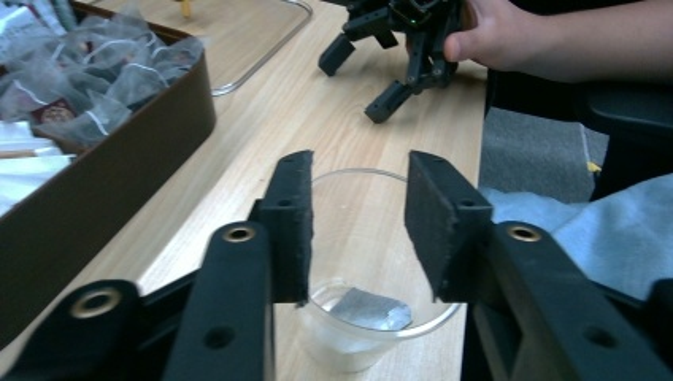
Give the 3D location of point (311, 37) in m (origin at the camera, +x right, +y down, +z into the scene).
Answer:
(-0.030, -0.186, 0.417)

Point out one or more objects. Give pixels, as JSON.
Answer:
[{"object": "cup", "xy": [373, 238]}, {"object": "grey tea bag", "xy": [369, 310]}]

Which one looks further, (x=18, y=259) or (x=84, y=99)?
(x=84, y=99)

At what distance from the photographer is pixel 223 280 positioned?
6.1 centimetres

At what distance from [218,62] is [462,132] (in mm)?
258

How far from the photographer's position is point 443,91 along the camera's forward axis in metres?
0.368

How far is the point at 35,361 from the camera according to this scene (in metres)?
0.048

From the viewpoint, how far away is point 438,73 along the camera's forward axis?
0.284m

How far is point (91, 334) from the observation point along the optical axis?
53mm

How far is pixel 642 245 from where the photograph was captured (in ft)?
0.807

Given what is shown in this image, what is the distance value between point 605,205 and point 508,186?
36.09 inches

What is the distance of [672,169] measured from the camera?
0.326m

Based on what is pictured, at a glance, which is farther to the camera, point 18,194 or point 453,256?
point 18,194

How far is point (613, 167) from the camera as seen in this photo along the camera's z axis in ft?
1.205

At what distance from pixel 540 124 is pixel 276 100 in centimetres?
139.0

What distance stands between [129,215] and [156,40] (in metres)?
0.137

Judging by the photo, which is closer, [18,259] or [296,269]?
[296,269]

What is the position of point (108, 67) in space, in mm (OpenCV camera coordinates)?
(-154, -83, 230)
